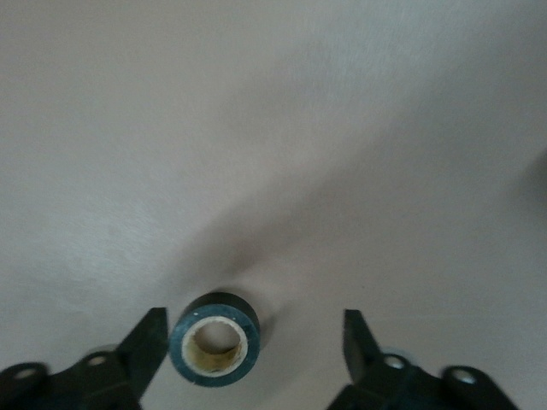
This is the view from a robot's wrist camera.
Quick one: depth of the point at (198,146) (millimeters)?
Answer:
189 mm.
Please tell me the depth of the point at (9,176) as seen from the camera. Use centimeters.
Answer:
19 cm.
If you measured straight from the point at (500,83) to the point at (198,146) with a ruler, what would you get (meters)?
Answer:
0.18 m.
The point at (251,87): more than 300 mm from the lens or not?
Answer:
No.
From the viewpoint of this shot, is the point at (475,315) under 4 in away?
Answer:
No.
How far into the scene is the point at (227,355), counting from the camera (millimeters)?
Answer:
204 mm.
